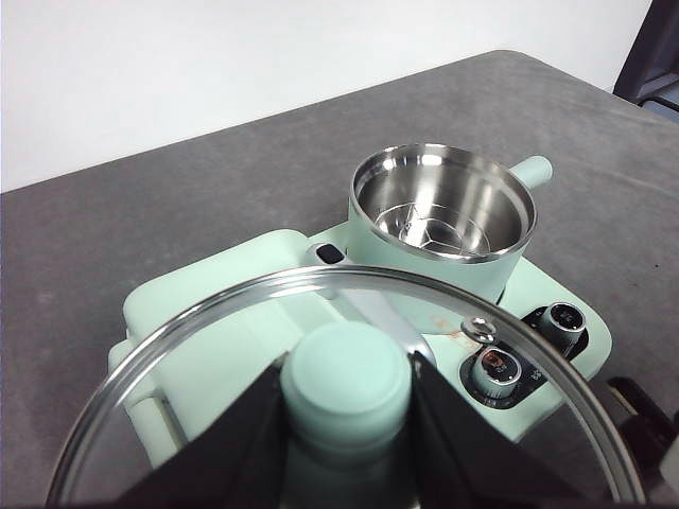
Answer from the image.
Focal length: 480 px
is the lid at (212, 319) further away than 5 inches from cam Yes
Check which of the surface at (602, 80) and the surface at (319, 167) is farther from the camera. surface at (602, 80)
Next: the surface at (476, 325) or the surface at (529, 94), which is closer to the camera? surface at (476, 325)
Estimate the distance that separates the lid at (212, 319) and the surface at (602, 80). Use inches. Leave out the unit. 61.5
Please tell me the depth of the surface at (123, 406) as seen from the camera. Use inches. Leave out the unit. 5.7
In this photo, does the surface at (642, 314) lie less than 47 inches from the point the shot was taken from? Yes
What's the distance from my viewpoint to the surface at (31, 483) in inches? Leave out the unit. 14.0
